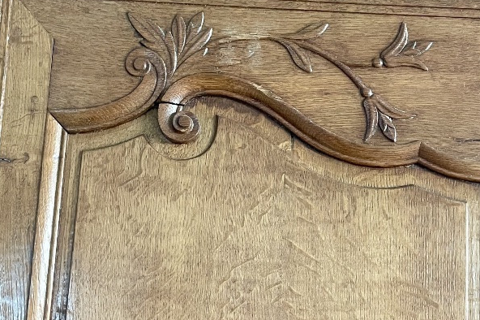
* **the spot at pixel 147,309 camera range:** 1.066m.
* **the carved leaf ornament at 301,55 depth:** 1.101m.
* **viewer distance to the spot at pixel 306,308:** 1.067m.
* **camera range to the spot at pixel 266,222:** 1.081m.
* **measured distance the spot at pixel 336,266 to the carved leaf ornament at 301,55:** 0.182m.
